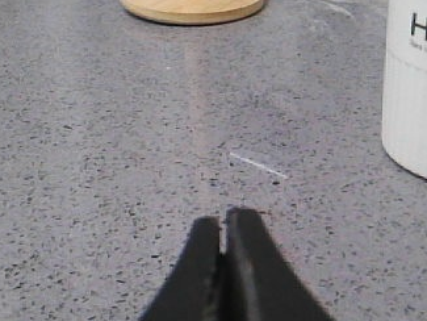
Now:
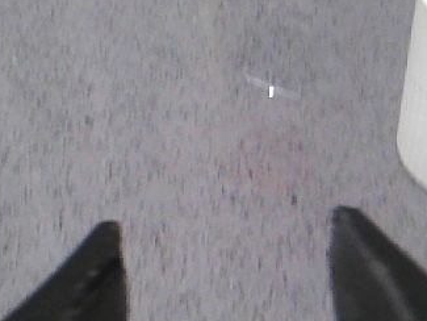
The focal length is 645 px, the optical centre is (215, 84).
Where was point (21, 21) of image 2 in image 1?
[10, 61]
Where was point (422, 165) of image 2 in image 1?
[407, 146]
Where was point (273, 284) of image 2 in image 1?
hidden
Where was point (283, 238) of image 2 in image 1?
[266, 211]
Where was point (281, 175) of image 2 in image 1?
[264, 165]
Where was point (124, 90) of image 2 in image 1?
[107, 106]
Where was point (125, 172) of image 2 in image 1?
[103, 163]
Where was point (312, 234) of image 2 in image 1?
[296, 208]
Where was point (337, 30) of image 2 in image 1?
[319, 67]
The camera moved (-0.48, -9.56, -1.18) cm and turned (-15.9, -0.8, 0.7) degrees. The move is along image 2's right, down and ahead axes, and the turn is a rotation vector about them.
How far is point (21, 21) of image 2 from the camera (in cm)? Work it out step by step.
In image 1: (10, 61)
Lens distortion: small
With the camera's turn undone = (10, 61) rotated by (15.9, 0.8, -0.7) degrees = (9, -122)
Parallax in y = -122 - 21 = -143 px
Pixels from centre = -122 - 84 = -206 px
Depth = (focal length * move down - pixels from centre * move ahead) / parallax = (645 * (-9.56) - (-206) * (-1.18)) / (-143) = (-6166.2 - 243.08) / (-143) = -6409.28 / (-143) = 44.8 cm
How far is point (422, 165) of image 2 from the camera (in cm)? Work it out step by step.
In image 1: (407, 146)
Lens distortion: small
With the camera's turn undone = (407, 146) rotated by (15.9, 0.8, -0.7) degrees = (419, -37)
Parallax in y = -37 - 165 = -202 px
Pixels from centre = -37 - 84 = -121 px
Depth = (focal length * move down - pixels from centre * move ahead) / parallax = (645 * (-9.56) - (-121) * (-1.18)) / (-202) = (-6166.2 - 142.78) / (-202) = -6308.98 / (-202) = 31.2 cm
